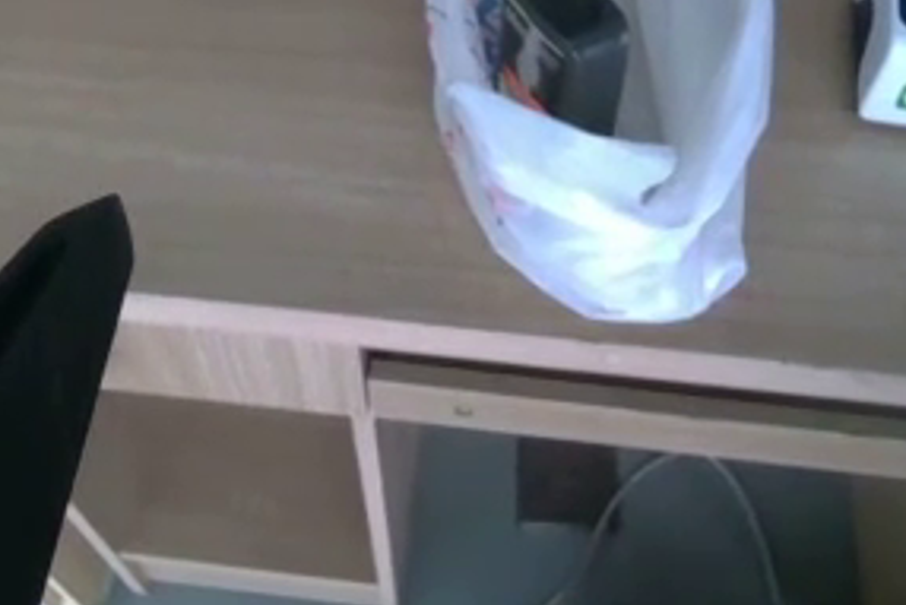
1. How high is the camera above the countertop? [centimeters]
43.5 cm.
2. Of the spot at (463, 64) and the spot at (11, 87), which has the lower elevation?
The spot at (11, 87).
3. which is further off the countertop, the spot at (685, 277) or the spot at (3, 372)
The spot at (3, 372).
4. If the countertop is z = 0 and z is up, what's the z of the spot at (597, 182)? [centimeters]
9.5 cm.
